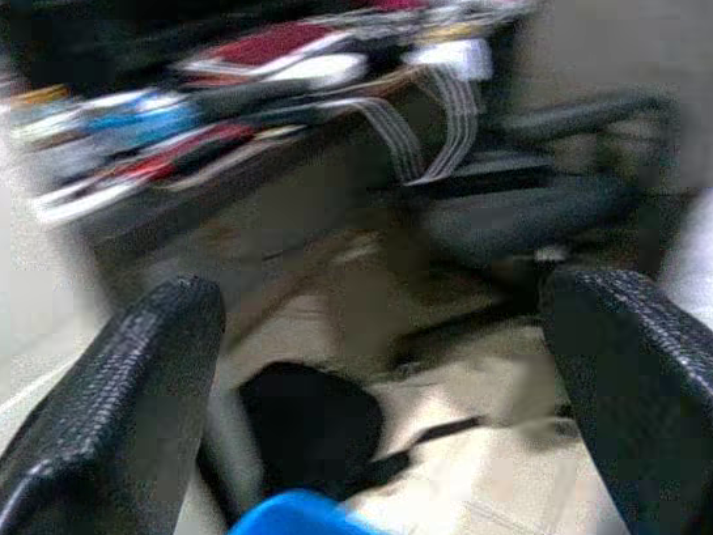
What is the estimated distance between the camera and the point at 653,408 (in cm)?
7.1

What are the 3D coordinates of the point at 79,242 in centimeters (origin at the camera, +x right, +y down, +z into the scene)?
(-24.3, -2.2, 46.3)

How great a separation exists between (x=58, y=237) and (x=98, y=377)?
47.9 centimetres

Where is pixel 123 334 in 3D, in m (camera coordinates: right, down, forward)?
(-0.032, 0.009, 0.072)

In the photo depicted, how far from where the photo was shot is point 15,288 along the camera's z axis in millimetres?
419

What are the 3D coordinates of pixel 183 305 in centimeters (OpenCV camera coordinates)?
(-2.6, 0.6, 8.1)

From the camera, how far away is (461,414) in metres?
1.10

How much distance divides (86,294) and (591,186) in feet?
2.67

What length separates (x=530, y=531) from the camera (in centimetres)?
88.7

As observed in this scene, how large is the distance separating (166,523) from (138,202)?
19.28 inches

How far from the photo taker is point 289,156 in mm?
602

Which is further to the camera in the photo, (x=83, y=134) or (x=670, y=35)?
(x=670, y=35)

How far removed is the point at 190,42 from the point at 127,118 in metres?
0.40

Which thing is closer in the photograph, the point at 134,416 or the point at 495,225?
the point at 134,416

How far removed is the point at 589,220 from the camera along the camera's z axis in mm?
925

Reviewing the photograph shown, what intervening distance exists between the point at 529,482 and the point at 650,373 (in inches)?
39.03

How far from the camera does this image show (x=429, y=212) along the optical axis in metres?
0.99

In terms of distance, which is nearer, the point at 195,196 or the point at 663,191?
the point at 195,196

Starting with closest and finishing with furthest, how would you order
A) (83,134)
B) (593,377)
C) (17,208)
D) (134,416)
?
(134,416)
(593,377)
(17,208)
(83,134)

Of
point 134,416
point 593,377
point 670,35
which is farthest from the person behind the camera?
point 670,35

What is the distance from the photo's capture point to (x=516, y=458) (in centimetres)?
99.7

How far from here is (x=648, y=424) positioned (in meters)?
0.07
